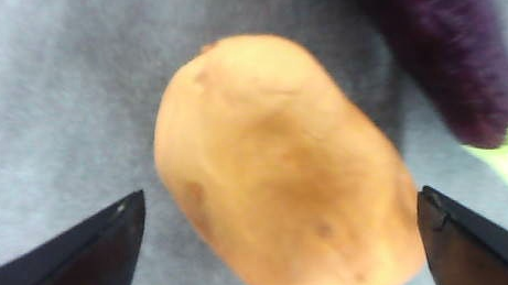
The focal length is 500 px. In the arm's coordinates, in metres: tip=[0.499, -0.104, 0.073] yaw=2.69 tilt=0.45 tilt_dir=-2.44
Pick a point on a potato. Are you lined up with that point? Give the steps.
Potato: pixel (284, 181)
Spot straight below the gripper: (282, 205)
Gap right in the image ≈ 0.000 m
Gap up in the image ≈ 0.007 m
Image right, in the arm's axes = (cos(yaw), sin(yaw)) = (cos(2.69), sin(2.69)) = (-0.900, 0.436)
Image up, in the arm's axes = (-sin(yaw), cos(yaw)) = (-0.436, -0.900)
Move = gap right × image right + gap up × image up = 0.000 × (-0.900, 0.436) + 0.007 × (-0.436, -0.900) = (-0.003, -0.006) m
New position = tip + move = (0.499, -0.104) + (-0.003, -0.006) = (0.496, -0.110) m
Distance to move = √((-0.003)² + (-0.006)²) = 0.007 m
Lined up (within 0.02 m)? 0.007 < 0.02, so yes
